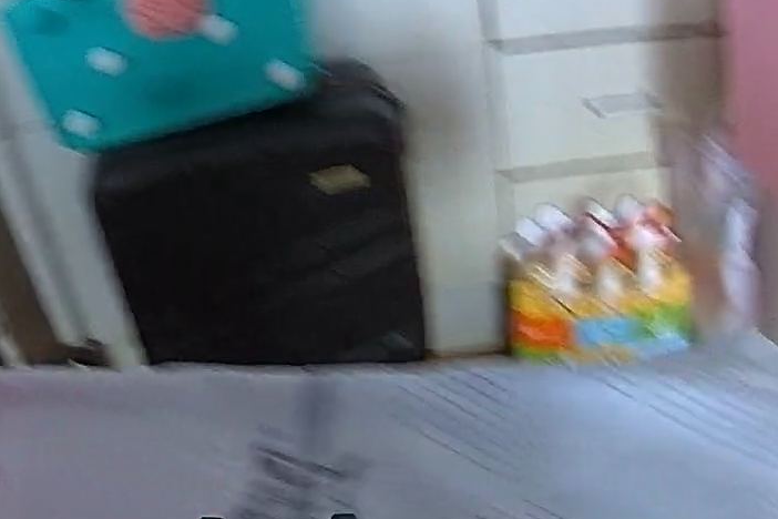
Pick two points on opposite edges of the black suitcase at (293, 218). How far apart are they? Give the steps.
True size ≈ 34.2 cm
Edge pixels: (101, 237), (411, 207)
Size in pixels = √((411 − 101)² + (237 − 207)²) = 311 px
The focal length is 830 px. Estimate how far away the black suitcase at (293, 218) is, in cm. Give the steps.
Depth = focal length × true size / size in pixels = 830 × 34.2 / 311 = 91.3 cm
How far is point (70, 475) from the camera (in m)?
0.32
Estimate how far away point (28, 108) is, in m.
1.04
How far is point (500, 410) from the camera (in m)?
0.30
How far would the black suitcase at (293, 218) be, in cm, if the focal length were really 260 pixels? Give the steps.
Depth = focal length × true size / size in pixels = 260 × 34.2 / 311 = 28.6 cm
